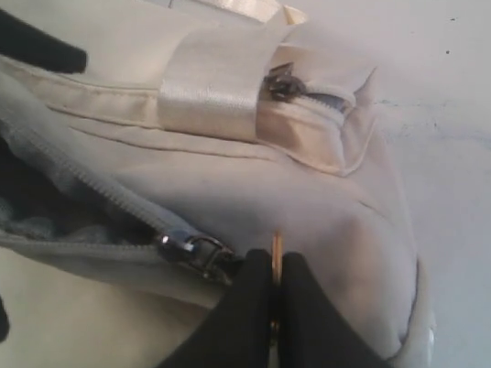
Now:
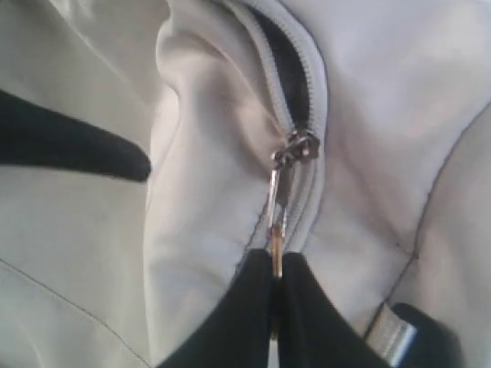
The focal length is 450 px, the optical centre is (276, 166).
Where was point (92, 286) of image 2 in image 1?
out of view
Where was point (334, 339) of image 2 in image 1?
on the gripper
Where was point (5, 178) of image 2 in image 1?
out of view
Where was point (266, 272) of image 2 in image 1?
on the gripper
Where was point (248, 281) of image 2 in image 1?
on the gripper
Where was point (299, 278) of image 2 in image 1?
on the gripper
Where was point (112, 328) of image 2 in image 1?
out of view
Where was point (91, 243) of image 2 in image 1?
out of view
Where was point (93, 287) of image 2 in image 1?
out of view
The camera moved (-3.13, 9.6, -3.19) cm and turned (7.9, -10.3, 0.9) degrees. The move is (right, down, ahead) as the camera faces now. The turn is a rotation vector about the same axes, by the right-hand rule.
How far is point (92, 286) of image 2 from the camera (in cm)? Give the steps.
Match in image 1: out of view, so can't triangulate
Depth: about 27.6 cm
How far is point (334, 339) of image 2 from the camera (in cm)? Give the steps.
Match in image 1: it moves with the camera, so can't triangulate
Depth: about 7.8 cm
